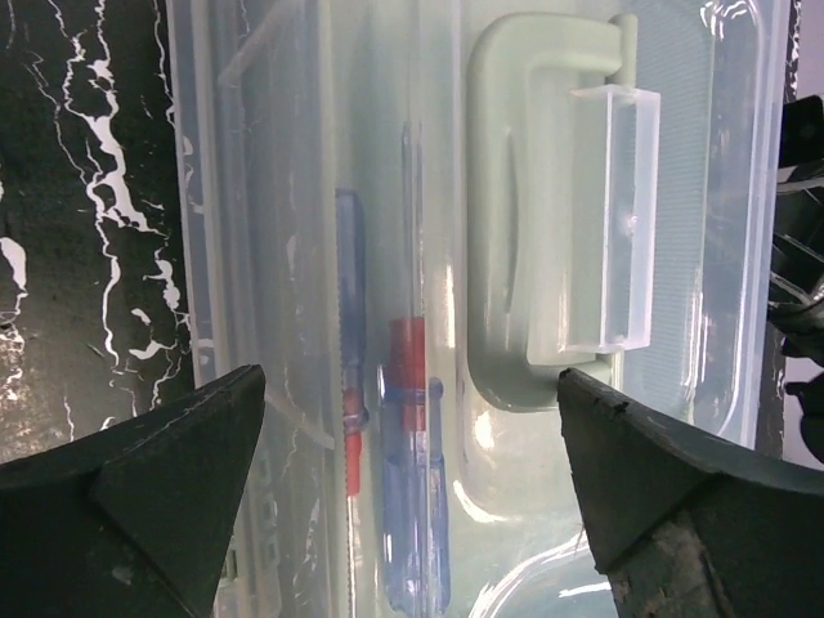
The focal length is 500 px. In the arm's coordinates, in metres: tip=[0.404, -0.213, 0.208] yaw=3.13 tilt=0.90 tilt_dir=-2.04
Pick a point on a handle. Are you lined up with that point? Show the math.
Handle: pixel (515, 245)
Spot straight below the gripper: (407, 378)
Gap right in the image: about 0.025 m
Gap up in the image: about 0.040 m
Image right, in the arm's axes = (cos(yaw), sin(yaw)) = (cos(3.13), sin(3.13)) = (-1.000, 0.012)
Image up, in the arm's axes = (-sin(yaw), cos(yaw)) = (-0.012, -1.000)
Move = gap right * image right + gap up * image up = 0.025 * (-1.000, 0.012) + 0.040 * (-0.012, -1.000) = (-0.025, -0.040) m
Goal = tip + move = (0.404, -0.213) + (-0.025, -0.040) = (0.379, -0.253) m
Length of the move = sqrt((-0.025)^2 + (-0.040)^2) = 0.047 m
Lined up (within 0.02 m)? 0.047 >= 0.02, so no
